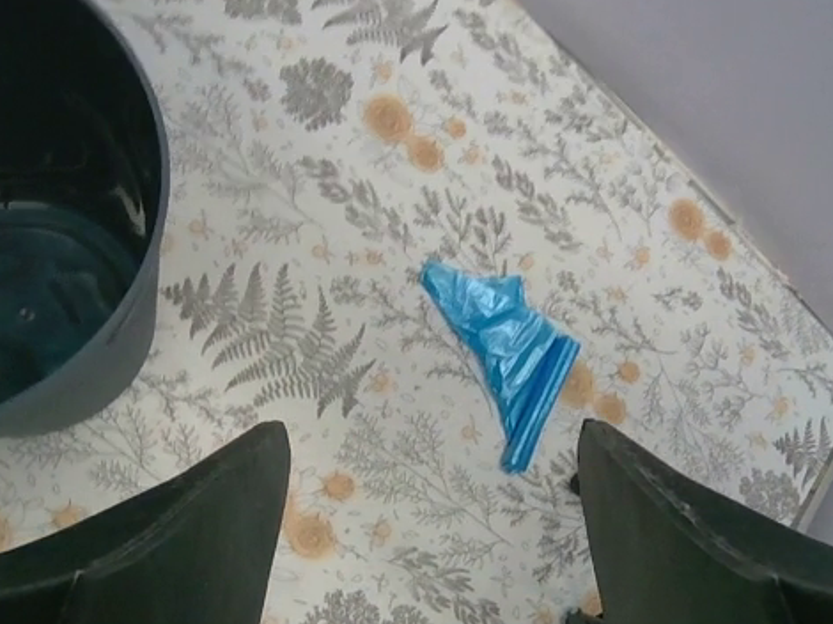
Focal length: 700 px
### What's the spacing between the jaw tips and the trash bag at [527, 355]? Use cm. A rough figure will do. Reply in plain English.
The gap is 40 cm.

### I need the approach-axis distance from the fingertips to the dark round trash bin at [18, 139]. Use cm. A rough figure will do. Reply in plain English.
26 cm or so.

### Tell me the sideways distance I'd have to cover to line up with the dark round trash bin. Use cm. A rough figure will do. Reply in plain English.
From here, 24 cm left.

